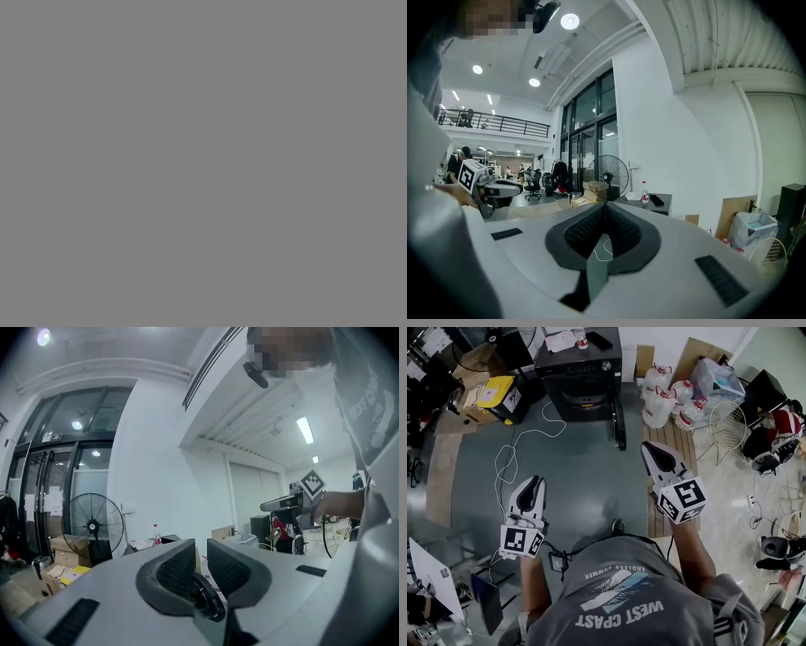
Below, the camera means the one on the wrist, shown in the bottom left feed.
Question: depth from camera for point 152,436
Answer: 1.651 meters

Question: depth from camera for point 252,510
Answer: 2.593 meters

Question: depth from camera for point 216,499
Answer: 1.996 meters

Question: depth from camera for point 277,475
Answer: 3.806 meters

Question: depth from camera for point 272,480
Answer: 3.521 meters

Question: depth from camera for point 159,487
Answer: 1.550 meters

